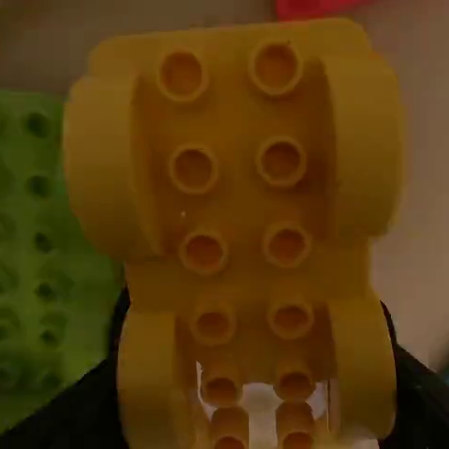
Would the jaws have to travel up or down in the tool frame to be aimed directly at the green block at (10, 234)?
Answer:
Up.
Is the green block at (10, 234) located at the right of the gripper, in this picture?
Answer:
No.
